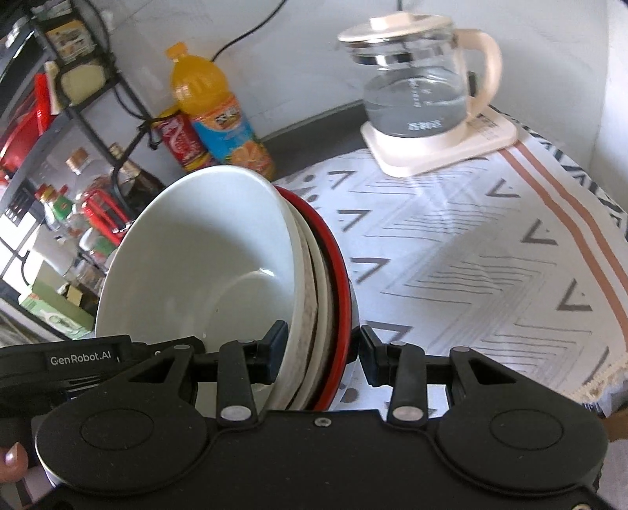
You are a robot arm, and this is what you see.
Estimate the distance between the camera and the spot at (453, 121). 326mm
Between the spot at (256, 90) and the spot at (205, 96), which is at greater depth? the spot at (256, 90)
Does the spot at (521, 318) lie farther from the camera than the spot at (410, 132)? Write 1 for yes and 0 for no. 0
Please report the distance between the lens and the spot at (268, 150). 504mm
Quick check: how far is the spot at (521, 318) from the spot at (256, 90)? 505mm
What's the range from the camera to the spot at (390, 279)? 305mm
